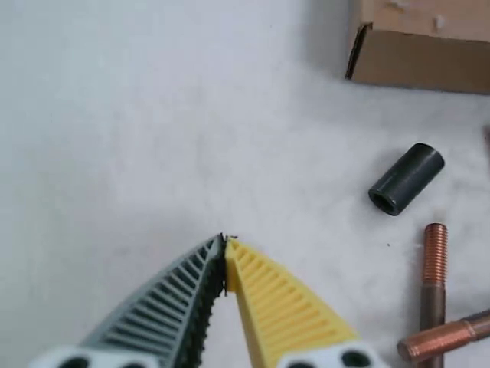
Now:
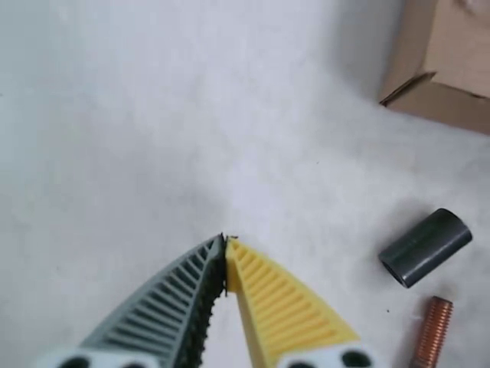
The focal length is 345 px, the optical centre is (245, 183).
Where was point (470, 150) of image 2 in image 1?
[430, 104]
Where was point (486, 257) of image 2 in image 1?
[469, 187]
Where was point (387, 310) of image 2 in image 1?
[388, 244]
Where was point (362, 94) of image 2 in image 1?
[332, 76]
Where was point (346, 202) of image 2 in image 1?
[333, 157]
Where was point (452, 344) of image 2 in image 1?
[460, 270]
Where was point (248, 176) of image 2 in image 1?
[247, 147]
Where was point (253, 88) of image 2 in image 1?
[245, 84]
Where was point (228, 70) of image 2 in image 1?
[224, 74]
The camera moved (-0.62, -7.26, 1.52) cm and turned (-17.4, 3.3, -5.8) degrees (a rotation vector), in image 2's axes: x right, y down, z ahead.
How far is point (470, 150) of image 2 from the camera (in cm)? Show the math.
In image 1: (430, 104)
Lens distortion: small
With the camera's turn undone = (430, 104) rotated by (17.4, -3.3, 5.8) degrees = (438, 7)
Parallax in y = 7 - 150 = -143 px
Pixels from centre = 7 - 183 = -176 px
Depth = (focal length × move down - pixels from centre × move ahead) / parallax = (345 × (-7.26) - (-176) × 1.52) / (-143) = (-2504.7 - (-267.52)) / (-143) = -2237.18 / (-143) = 15.6 cm
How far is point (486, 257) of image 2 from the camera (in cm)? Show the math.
In image 1: (469, 187)
Lens distortion: small
With the camera's turn undone = (469, 187) rotated by (17.4, -3.3, 5.8) degrees = (452, 103)
Parallax in y = 103 - 257 = -154 px
Pixels from centre = 103 - 183 = -80 px
Depth = (focal length × move down - pixels from centre × move ahead) / parallax = (345 × (-7.26) - (-80) × 1.52) / (-154) = (-2504.7 - (-121.6)) / (-154) = -2383.1 / (-154) = 15.5 cm
